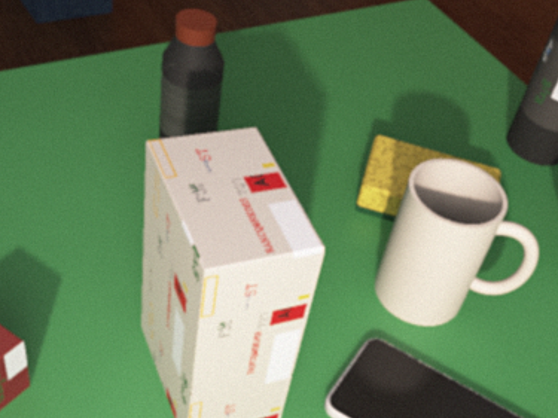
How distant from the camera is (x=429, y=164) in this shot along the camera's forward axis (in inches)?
21.90

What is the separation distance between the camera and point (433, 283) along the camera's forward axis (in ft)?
1.808

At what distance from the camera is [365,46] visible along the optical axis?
84.9 centimetres

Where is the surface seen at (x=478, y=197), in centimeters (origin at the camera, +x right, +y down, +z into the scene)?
(14.2, -0.9, 56.8)

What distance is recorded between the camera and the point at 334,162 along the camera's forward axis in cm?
70.4

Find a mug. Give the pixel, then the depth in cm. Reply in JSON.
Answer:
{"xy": [444, 249], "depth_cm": 52.8}

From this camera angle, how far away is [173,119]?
658 millimetres

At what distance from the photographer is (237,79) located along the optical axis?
772 millimetres

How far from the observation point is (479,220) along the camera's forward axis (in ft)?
1.880

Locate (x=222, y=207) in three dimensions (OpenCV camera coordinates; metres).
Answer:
(-0.028, -0.001, 0.408)

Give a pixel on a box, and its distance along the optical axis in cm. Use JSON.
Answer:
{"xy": [223, 280], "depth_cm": 38.6}

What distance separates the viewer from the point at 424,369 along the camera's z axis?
54.2cm
